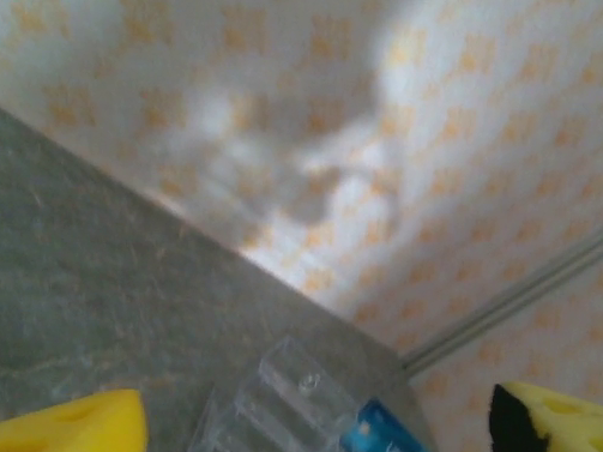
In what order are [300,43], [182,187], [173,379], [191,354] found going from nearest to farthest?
1. [173,379]
2. [191,354]
3. [300,43]
4. [182,187]

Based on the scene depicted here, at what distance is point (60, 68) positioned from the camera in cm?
47.7

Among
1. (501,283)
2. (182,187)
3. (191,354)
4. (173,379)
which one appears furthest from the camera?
(501,283)

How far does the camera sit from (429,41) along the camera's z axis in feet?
1.791

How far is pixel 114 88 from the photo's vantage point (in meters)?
0.500

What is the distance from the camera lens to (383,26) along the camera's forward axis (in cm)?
52.3

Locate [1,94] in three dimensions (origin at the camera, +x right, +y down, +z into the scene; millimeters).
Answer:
(-298, -131, 476)

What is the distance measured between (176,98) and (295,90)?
0.134m

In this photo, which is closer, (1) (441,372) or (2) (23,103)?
(2) (23,103)

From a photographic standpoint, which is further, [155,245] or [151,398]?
[155,245]

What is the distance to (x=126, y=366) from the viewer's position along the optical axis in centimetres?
39.0

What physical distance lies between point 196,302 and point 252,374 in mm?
101

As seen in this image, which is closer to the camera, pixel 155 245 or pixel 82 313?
pixel 82 313

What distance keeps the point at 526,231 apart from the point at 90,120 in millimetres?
689

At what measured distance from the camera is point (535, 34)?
568mm

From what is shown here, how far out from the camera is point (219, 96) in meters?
0.532

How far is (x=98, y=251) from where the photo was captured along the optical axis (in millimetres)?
451

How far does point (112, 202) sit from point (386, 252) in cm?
42.5

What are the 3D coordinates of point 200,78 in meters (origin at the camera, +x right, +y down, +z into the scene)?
(-0.109, -0.159, 0.515)

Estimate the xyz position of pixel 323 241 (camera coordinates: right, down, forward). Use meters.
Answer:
(0.033, 0.024, 0.711)

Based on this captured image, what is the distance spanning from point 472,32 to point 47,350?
0.541m

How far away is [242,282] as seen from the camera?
2.086ft

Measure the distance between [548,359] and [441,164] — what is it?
16.74 inches
